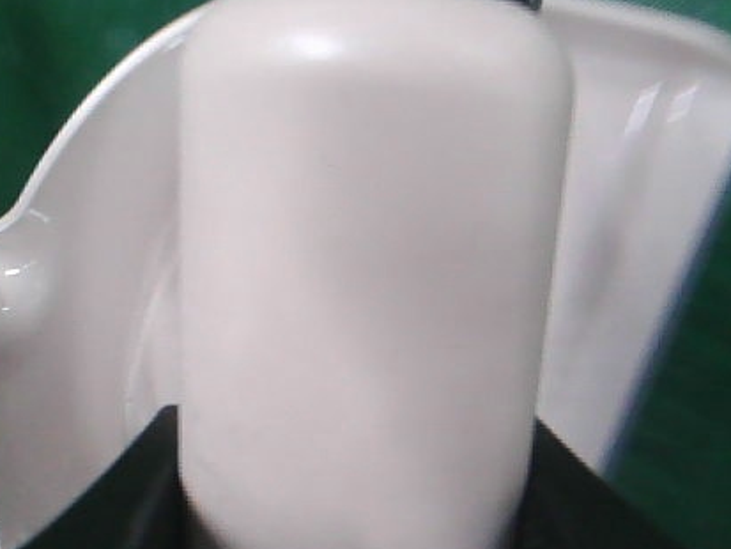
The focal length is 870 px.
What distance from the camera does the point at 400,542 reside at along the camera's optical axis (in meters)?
0.097

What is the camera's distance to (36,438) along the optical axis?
0.245 meters

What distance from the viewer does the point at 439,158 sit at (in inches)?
3.45

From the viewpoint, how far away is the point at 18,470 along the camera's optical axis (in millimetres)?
238

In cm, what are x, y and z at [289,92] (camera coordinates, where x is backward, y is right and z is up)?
(-8.5, -0.7, 1.8)

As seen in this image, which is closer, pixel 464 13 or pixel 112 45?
pixel 464 13

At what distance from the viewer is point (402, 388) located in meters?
0.091

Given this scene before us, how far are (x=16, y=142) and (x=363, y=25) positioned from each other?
0.251 m

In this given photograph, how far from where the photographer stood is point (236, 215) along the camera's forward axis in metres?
0.090

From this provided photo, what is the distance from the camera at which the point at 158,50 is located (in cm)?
22.4

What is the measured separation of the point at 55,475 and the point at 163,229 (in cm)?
7.8

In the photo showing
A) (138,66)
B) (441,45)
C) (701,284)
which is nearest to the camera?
(441,45)

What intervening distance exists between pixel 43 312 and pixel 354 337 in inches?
6.84

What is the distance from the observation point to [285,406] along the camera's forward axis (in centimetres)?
9.3

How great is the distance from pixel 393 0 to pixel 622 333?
0.612 feet

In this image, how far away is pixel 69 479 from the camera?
0.260 m

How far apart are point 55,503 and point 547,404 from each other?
0.145 metres

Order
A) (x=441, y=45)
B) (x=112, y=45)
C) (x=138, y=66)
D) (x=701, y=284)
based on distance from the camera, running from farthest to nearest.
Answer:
(x=112, y=45), (x=701, y=284), (x=138, y=66), (x=441, y=45)

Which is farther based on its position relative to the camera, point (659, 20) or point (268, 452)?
point (659, 20)

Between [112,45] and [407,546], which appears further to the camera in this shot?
[112,45]

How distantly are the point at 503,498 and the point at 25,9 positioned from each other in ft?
0.868

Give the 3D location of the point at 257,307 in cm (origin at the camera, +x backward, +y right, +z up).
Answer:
(-9.1, -1.1, -0.3)

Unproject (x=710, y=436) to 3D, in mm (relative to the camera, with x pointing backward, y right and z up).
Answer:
(-251, 96, -45)
